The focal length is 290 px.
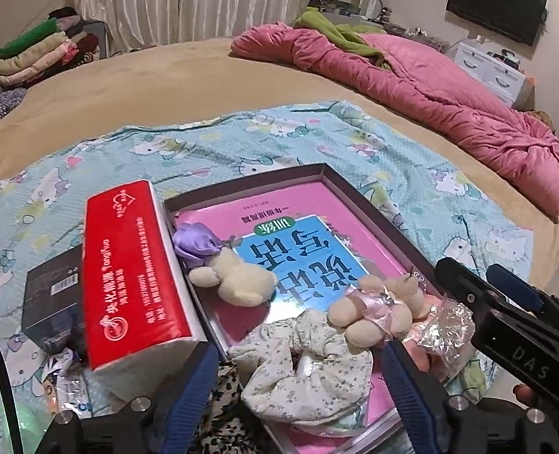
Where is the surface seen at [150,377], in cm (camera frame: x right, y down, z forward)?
(-8.3, 9.0, 14.9)

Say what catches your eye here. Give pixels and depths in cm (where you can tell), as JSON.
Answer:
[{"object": "leopard scrunchie", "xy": [223, 453], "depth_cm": 14.0}, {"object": "floral scrunchie", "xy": [310, 373]}]

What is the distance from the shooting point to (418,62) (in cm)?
82.3

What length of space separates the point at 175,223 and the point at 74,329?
15.8cm

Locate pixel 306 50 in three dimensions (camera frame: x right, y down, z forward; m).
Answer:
(0.079, -0.622, 0.863)

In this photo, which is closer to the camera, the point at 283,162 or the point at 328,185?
the point at 328,185

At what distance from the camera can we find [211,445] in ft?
0.463

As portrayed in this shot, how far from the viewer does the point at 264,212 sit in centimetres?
34.4

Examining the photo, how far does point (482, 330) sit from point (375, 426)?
12.9 cm

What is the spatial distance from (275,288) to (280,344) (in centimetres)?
6.5

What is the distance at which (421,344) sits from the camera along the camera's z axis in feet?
0.656

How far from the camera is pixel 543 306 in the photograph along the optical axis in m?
0.139

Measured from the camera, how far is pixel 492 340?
0.324 ft

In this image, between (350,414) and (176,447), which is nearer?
(176,447)

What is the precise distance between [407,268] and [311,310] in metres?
0.148

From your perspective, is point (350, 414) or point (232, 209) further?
point (232, 209)

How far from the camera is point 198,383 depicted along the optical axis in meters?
0.090

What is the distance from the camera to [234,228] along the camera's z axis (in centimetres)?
31.9
